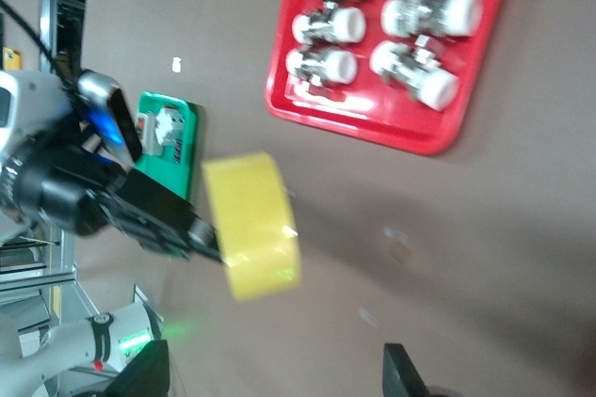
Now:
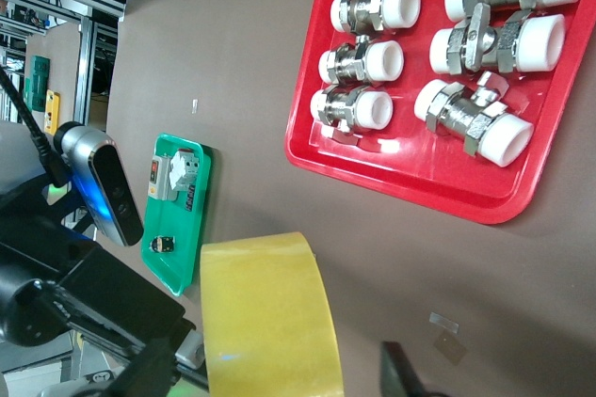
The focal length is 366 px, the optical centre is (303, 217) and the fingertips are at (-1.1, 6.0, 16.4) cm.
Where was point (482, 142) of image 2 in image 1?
[421, 91]
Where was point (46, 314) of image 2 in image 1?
[95, 214]
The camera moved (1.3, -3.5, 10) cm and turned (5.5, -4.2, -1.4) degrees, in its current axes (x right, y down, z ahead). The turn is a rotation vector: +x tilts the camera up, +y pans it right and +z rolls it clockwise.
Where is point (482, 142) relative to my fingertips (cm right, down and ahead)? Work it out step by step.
Match in image 1: (421, 91)
Lens distortion: small
Without the rotation = (421, 91) rotated by (-5.5, 4.2, 1.4) degrees = (450, 130)
Shift in x = 450 - 482 = -32 px
Pixels from centre = 450 - 303 = 147 px
Depth = (focal length * move right - pixels from centre * move ahead) / shift = (366 * 1.3 - 147 * 10) / (-32) = (475.8 - 1470) / (-32) = -994.2 / (-32) = 31.1 cm
Right of the camera ~ 15.3 cm
Down from the camera ~ -6.5 cm
From the fingertips = (right, down, depth) - fingertips = (15.3, -6.5, 31.1) - (-1.1, 6.0, 16.4) = (16.4, -12.5, 14.7) cm
Between the fingers? no
